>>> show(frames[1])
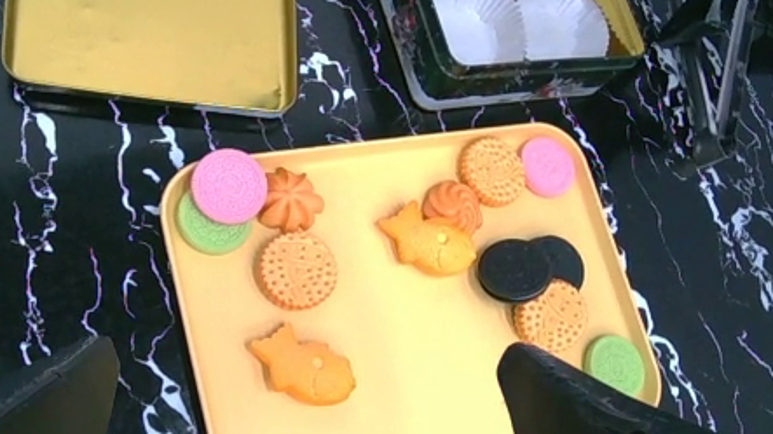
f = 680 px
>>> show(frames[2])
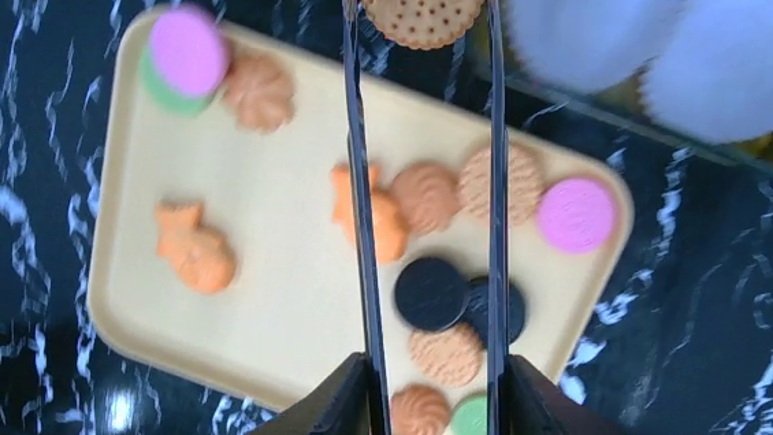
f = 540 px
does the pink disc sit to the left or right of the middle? right
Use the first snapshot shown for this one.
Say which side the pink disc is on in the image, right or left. left
